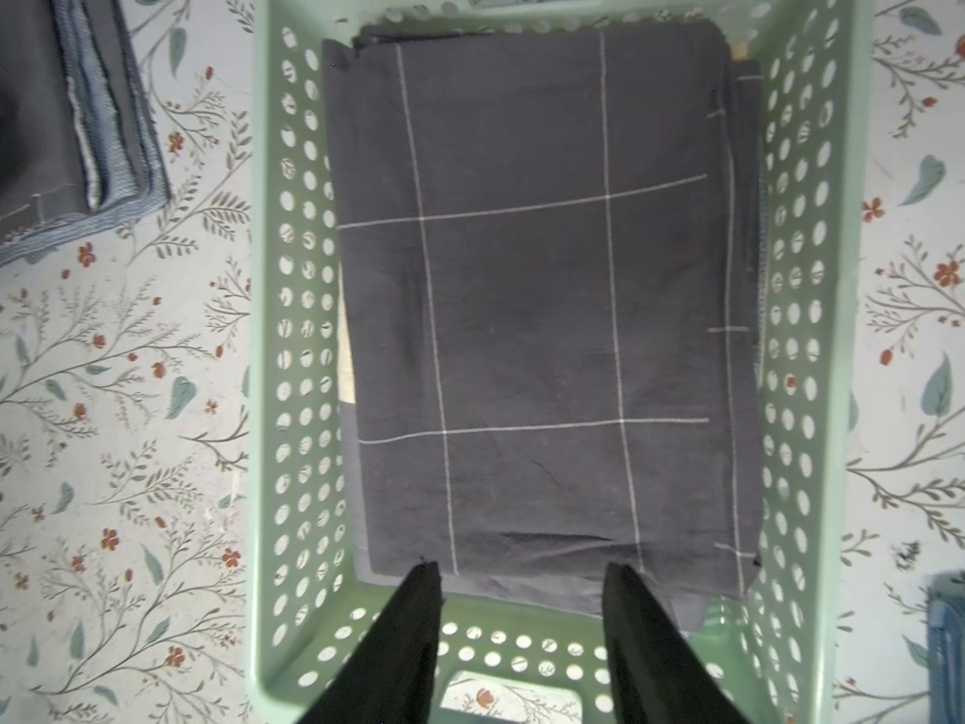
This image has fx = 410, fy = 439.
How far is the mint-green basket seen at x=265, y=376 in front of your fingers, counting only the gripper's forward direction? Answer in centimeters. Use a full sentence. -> Along the gripper's pointing direction, the mint-green basket seen at x=265, y=376 lies ahead of the fingertips by 10.3 cm.
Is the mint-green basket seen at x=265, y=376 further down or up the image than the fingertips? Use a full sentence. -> The mint-green basket seen at x=265, y=376 is further up in the image.
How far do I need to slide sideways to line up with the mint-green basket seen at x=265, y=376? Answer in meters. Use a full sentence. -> I need to move sideways to line up with the mint-green basket seen at x=265, y=376, and the move is 0.125 m to the left.
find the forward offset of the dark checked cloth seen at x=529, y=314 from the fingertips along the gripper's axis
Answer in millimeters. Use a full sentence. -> In the gripper's forward direction, the gap from the tips to the dark checked cloth seen at x=529, y=314 measures 119 mm.
